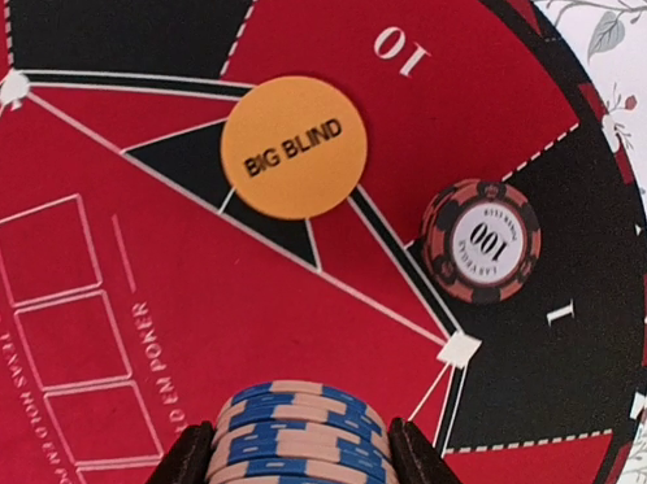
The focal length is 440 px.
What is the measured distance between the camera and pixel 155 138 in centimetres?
14.5

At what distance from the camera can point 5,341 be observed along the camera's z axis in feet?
0.49

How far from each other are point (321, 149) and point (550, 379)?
0.430 ft

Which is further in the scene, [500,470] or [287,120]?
[500,470]

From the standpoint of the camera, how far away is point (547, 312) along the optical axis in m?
0.16

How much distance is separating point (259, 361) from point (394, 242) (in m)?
0.06

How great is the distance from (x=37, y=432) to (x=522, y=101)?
0.798 feet

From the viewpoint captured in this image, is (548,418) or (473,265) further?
(548,418)

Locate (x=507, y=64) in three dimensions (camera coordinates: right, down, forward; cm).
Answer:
(7.1, -6.6, 14.9)

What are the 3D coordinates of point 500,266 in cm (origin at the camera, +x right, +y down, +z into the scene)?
(5.9, 0.9, 13.9)

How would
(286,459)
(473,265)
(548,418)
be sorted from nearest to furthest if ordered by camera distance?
(286,459) → (473,265) → (548,418)

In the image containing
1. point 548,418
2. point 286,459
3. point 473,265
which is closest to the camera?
point 286,459

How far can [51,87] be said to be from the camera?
5.54 inches

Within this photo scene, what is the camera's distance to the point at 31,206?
0.14 metres

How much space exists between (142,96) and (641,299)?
22.2 centimetres

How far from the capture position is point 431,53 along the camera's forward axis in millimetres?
148

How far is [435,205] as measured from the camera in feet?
0.48

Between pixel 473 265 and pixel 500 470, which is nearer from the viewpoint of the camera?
pixel 473 265

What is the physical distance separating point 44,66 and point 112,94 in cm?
3.5

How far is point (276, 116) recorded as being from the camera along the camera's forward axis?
0.14m

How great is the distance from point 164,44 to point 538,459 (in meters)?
0.23

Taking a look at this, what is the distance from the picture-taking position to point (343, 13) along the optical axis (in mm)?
145

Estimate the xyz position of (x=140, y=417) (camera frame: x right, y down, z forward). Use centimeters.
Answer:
(-7.1, 7.0, 15.5)
